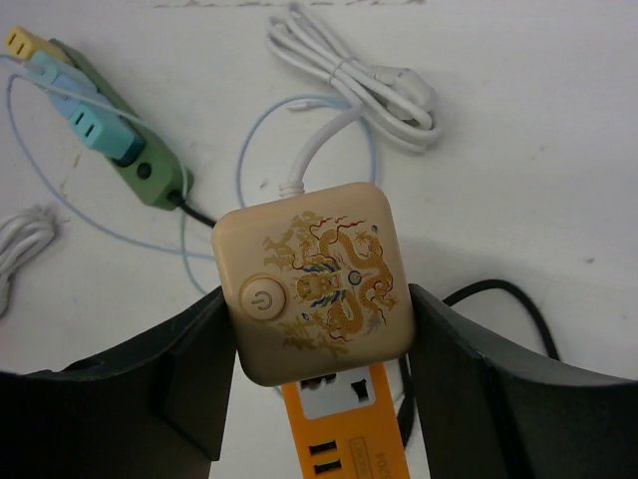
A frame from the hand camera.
Locate the orange strip and estimate the distance from the camera (mm).
(349, 428), 176 mm
In this image, which is closer: the surface at (163, 76) or the beige cube plug located at (314, 279)? Answer in a sentence.
Of the beige cube plug located at (314, 279) and the surface at (163, 76), the one nearer the lens is the beige cube plug located at (314, 279).
How far is the surface at (610, 249) from the long dark-green power strip located at (150, 180)? Roughly is fine. Answer in a sentence.
Taking depth into account, the surface at (610, 249) and the long dark-green power strip located at (150, 180) are 370 mm apart.
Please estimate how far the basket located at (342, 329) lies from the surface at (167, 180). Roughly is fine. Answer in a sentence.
I don't see any basket in this image.
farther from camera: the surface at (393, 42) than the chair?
I can't find the chair in this picture.
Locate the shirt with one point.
I can't tell, because I don't see any shirt.
